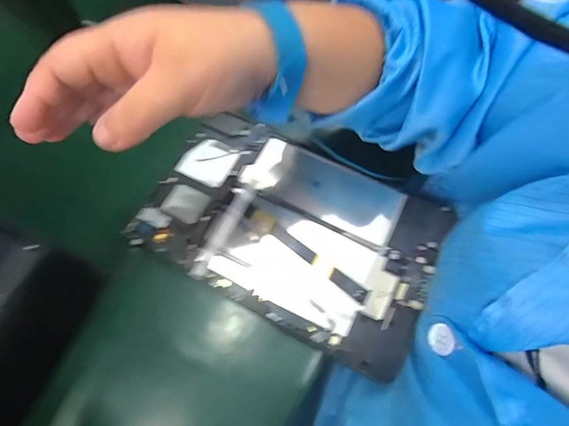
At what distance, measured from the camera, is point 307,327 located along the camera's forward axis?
0.28 meters

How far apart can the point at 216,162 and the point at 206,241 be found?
0.07 metres

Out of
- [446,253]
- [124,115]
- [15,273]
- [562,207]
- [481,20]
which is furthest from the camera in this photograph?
[446,253]

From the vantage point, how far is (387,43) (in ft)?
0.77

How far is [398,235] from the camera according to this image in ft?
1.01

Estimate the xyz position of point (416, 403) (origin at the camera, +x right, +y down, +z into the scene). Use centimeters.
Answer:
(8.2, 11.8, 23.4)

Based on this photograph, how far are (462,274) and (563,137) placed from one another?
0.10 metres

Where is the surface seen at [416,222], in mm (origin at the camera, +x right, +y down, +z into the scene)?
(109, 8, 311)

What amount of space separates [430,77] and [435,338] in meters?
0.17

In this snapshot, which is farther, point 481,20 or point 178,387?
point 178,387

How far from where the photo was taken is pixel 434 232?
1.006 ft

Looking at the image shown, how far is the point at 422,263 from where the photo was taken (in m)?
0.30

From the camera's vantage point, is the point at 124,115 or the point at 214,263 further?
the point at 214,263

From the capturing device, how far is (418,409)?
8.98 inches

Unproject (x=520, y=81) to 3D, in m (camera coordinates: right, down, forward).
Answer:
(0.145, -0.081, 0.232)

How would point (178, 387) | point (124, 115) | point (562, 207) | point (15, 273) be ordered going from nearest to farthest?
point (124, 115), point (562, 207), point (15, 273), point (178, 387)

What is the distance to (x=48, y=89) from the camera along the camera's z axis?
0.607ft

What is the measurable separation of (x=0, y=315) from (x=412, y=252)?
28.4 centimetres

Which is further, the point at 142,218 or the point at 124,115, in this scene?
the point at 142,218

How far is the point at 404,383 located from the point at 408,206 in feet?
0.45

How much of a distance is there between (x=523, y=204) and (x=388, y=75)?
109mm

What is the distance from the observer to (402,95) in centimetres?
25.1

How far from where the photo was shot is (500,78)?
240 mm
